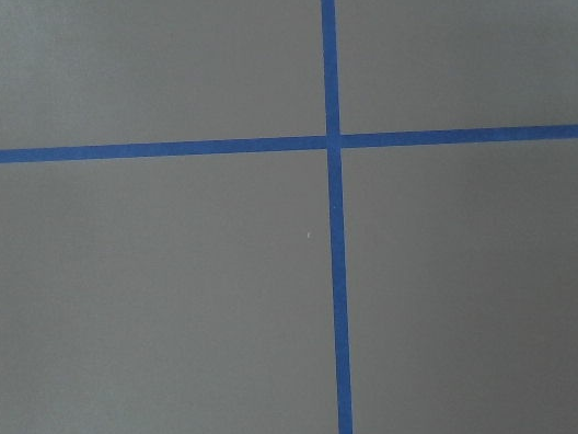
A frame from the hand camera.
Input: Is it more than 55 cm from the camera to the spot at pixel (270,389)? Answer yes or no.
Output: no
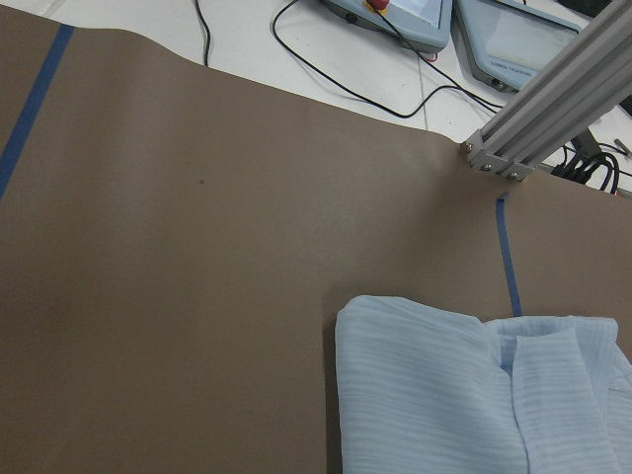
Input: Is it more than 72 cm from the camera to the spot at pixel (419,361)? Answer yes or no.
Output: no
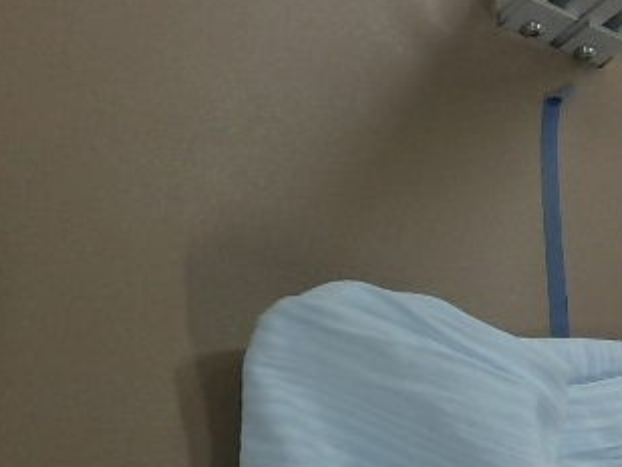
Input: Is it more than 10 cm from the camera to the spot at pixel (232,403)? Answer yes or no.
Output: yes
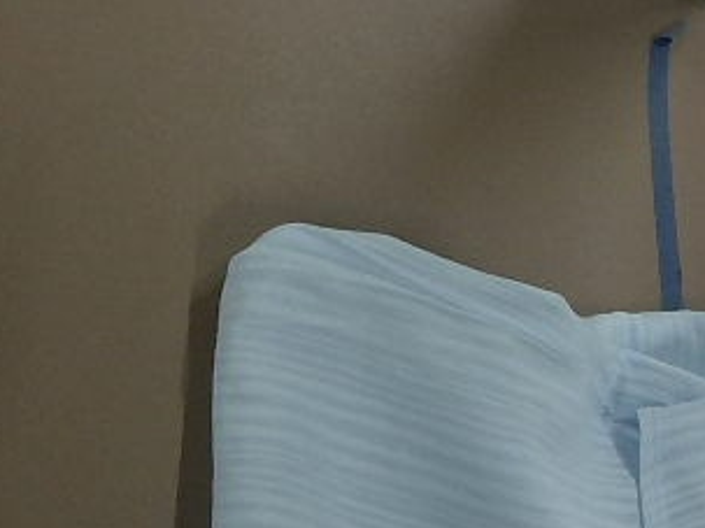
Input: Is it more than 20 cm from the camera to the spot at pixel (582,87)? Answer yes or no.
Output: yes
